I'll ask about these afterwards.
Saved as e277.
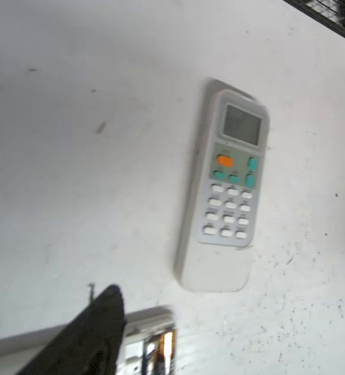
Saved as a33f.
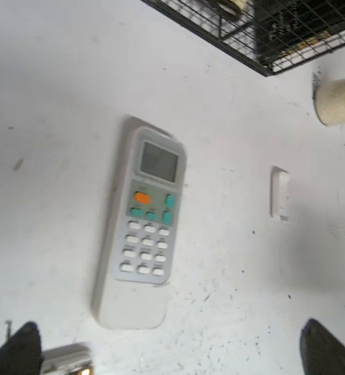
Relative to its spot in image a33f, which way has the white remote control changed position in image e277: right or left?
right
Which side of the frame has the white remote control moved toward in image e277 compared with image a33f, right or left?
right
